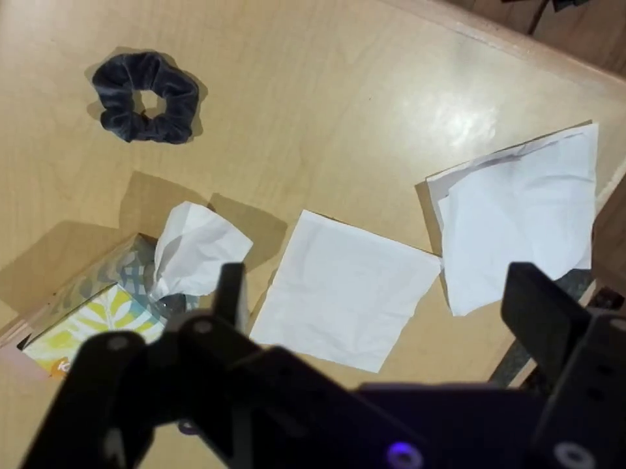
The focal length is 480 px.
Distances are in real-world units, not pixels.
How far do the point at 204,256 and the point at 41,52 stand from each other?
0.836ft

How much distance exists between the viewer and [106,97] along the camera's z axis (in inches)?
18.45

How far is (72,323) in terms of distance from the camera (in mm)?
462

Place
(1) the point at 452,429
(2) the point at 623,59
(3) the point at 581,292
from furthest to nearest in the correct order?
(2) the point at 623,59, (3) the point at 581,292, (1) the point at 452,429

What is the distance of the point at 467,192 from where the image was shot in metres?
0.580

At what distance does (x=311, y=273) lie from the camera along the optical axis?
609mm

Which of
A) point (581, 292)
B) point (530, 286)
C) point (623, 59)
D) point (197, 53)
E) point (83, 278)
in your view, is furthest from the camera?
point (623, 59)

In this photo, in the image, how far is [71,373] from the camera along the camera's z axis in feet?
0.314

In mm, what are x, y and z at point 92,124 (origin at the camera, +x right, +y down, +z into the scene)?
(-232, -116, 491)

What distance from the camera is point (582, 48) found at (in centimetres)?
134.5

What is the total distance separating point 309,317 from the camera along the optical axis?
2.092 ft

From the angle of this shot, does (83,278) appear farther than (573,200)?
No

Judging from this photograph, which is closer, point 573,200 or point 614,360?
point 614,360

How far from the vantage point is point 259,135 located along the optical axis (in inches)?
20.60

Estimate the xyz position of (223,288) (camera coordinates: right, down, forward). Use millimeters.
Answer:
(-26, 16, 137)

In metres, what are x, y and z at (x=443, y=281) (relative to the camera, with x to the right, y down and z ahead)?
(0.171, 0.062, 0.641)

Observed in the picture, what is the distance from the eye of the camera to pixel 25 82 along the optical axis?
1.521ft

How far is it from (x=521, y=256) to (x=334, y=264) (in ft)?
0.797

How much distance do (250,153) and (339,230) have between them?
14.5 centimetres

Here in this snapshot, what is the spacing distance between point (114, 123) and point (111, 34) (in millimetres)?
85

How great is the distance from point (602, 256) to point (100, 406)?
1.889 m

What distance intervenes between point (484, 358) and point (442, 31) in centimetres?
45.9

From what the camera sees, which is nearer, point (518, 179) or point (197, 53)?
point (197, 53)
